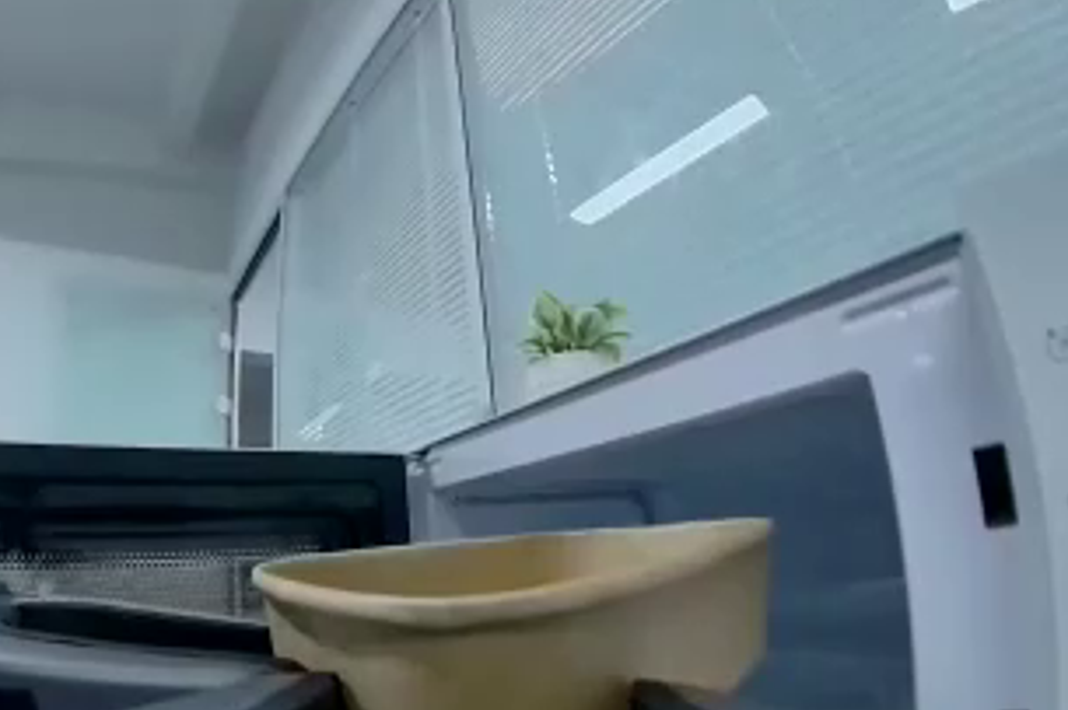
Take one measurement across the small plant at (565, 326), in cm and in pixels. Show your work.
Actual span: about 6.1 cm
Opposite edges: (534, 325), (625, 329)
Span in the image = sqrt((625 - 534)^2 + (329 - 325)^2) = 91 px
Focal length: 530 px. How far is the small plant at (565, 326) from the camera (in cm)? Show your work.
Distance = focal length * actual span / span in the image = 530 * 6.1 / 91 = 35.5 cm
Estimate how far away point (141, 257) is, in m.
2.357
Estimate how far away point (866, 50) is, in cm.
36.8
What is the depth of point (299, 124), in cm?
179.4
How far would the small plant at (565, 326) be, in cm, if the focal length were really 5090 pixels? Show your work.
Distance = focal length * actual span / span in the image = 5090 * 6.1 / 91 = 341.2 cm
